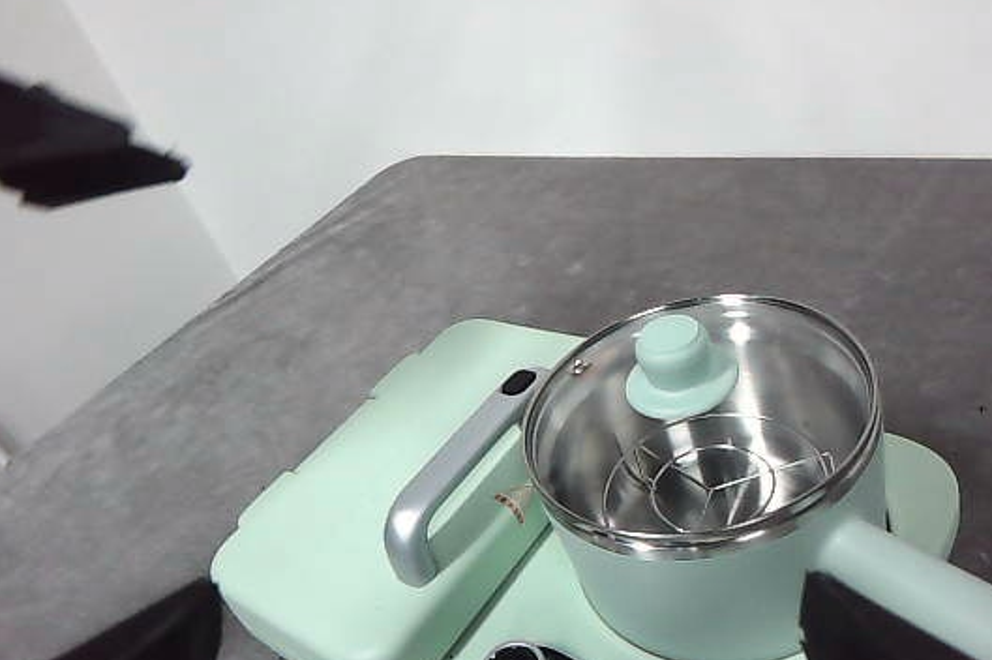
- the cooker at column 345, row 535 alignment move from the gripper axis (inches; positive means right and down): [-3.7, 6.8]
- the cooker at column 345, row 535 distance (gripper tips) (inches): 14.5
